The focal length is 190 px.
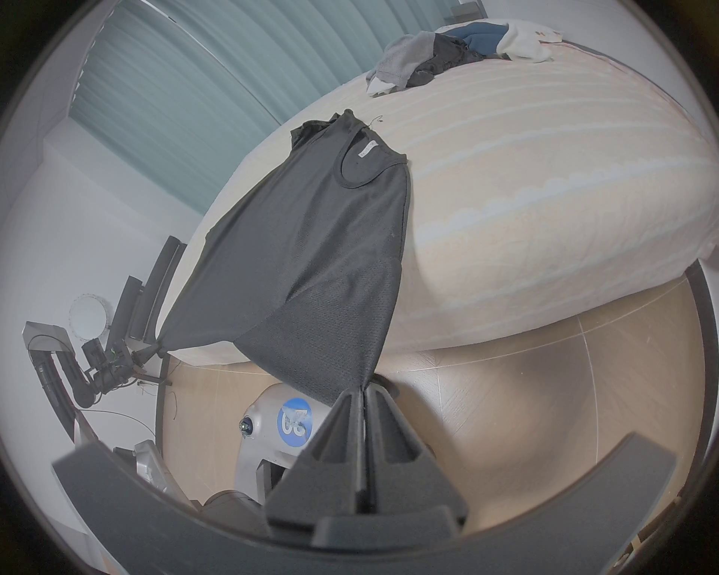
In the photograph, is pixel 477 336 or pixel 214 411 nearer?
pixel 477 336

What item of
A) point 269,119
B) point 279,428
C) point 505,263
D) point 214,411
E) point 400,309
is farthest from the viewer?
point 269,119

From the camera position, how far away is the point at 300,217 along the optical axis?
23.1 cm

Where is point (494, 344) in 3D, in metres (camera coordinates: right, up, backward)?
(0.351, -0.146, -0.429)

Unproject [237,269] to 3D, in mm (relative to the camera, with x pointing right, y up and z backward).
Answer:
(-195, 29, -281)

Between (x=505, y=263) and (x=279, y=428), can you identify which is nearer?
(x=505, y=263)

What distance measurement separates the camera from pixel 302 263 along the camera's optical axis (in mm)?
191

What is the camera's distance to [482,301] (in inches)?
6.26

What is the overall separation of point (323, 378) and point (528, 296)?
19.6 cm

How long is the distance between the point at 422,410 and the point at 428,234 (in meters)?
0.47

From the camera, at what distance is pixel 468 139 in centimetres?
16.2

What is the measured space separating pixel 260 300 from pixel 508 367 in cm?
54.0

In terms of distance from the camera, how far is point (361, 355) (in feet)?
0.38

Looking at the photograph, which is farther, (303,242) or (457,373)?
(457,373)

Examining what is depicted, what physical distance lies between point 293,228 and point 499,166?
0.23m

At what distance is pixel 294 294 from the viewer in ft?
0.61

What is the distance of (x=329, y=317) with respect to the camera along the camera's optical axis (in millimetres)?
143

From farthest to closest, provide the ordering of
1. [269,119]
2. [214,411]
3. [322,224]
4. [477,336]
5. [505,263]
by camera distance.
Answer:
[269,119], [214,411], [477,336], [322,224], [505,263]

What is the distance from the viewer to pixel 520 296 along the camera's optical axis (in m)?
0.15

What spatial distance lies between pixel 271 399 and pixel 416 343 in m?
0.34

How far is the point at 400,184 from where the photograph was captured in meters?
0.17

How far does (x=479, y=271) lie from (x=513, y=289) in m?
0.04

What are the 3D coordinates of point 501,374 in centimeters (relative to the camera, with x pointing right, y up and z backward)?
(34.5, -21.1, -38.3)
